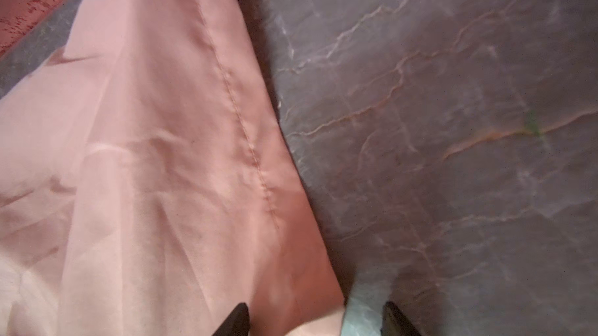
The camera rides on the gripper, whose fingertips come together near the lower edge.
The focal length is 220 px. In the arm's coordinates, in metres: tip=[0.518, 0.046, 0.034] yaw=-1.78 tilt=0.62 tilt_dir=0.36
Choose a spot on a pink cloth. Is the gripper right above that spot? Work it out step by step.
Pink cloth: at (159, 224)
Going straight down, the gripper lands at: (317, 308)
Offset right in the picture ~ -0.078 m
Offset up in the picture ~ 0.036 m
Picture right, in the arm's axes = (cos(yaw), sin(yaw)) = (cos(-1.78), sin(-1.78)) = (-0.208, -0.978)
Picture up, in the arm's axes = (-sin(yaw), cos(yaw)) = (0.978, -0.208)
Move = offset right * picture right + offset up * picture up = -0.078 * (-0.208, -0.978) + 0.036 * (0.978, -0.208) = (0.051, 0.069) m
New position = tip + move = (0.518, 0.046) + (0.051, 0.069) = (0.569, 0.115) m
Distance to move = sqrt(0.051**2 + 0.069**2) = 0.086 m
Lined up (within 0.02 m)? 0.086 >= 0.02, so no
